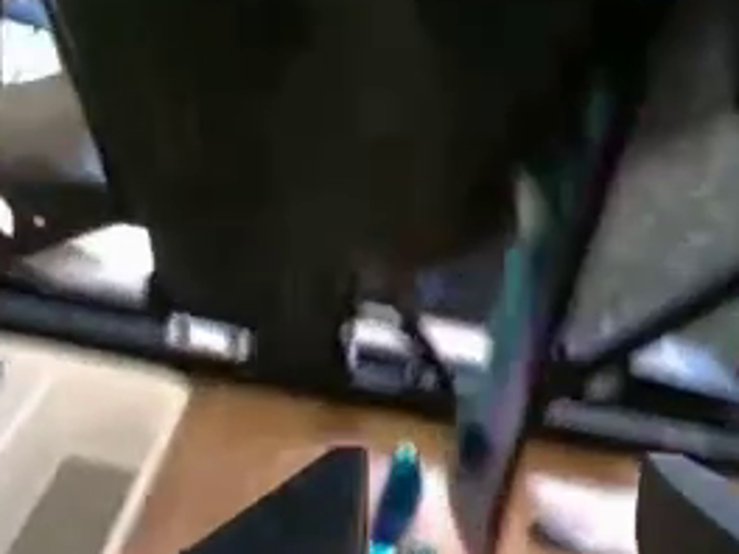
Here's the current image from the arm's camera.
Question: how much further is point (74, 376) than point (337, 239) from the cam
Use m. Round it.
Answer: Around 0.34 m.

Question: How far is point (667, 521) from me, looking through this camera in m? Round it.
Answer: Around 0.09 m.

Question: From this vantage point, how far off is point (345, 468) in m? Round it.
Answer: Around 0.10 m.

